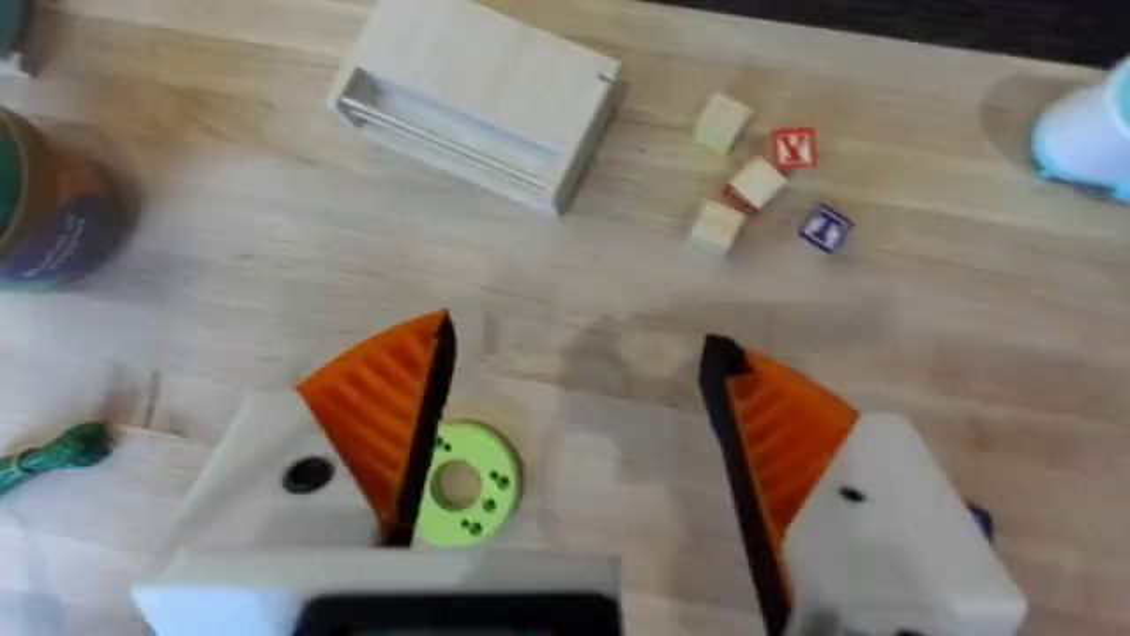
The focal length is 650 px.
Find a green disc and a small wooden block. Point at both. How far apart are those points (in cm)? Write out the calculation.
Green disc: pixel (463, 486), depth ≈ 47.3 cm
Small wooden block: pixel (793, 149), depth ≈ 46.4 cm
Gap in the image plane ≈ 34.2 cm
Depth gap = 47.3 - 46.4 = 0.9 cm
Distance = sqrt(gap in the image plane^2 + depth gap^2) = sqrt(34.2^2 + 0.9^2) = 34.2 cm
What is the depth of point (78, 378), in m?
0.51
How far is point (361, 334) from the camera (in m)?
0.50
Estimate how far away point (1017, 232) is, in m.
0.48
